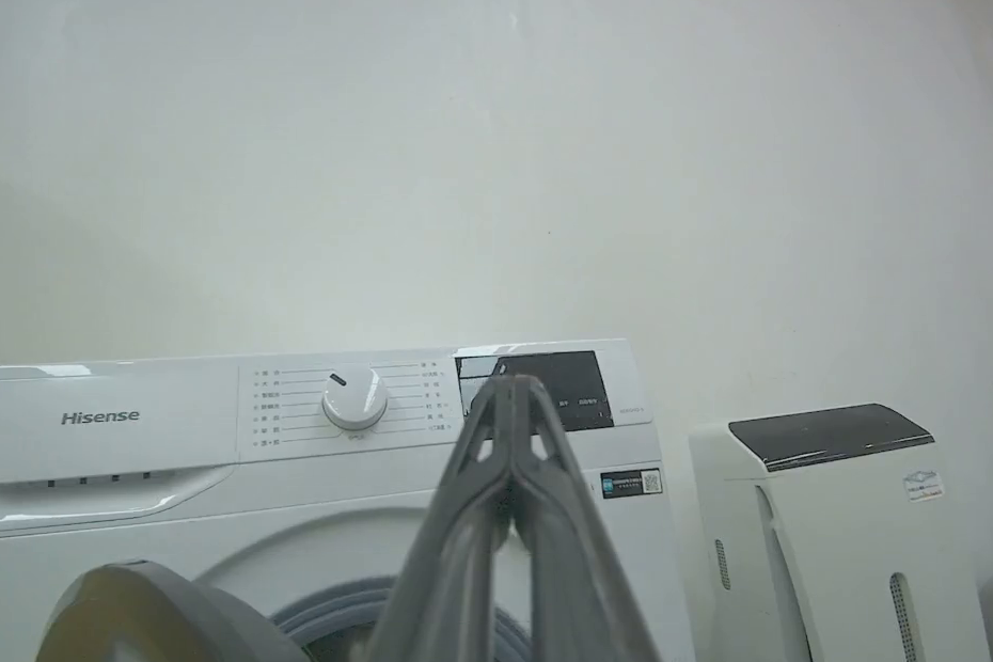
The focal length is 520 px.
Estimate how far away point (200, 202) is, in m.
0.938
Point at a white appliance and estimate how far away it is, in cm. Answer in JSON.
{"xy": [851, 661], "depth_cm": 71.5}
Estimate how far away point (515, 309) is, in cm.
100.6
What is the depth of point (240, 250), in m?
0.936
